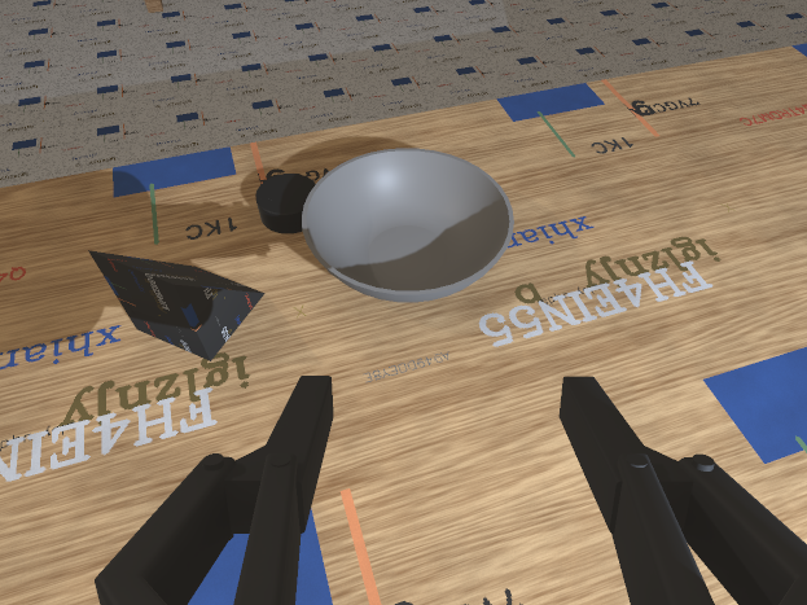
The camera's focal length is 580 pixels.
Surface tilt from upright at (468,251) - 53 deg
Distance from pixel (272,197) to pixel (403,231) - 0.099 meters
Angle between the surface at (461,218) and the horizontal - 42 deg
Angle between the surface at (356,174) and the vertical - 25 deg
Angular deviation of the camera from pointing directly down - 39 deg
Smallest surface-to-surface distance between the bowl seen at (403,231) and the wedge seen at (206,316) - 0.048 meters
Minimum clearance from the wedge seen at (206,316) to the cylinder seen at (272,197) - 0.052 meters
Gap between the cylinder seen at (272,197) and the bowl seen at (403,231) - 0.016 meters
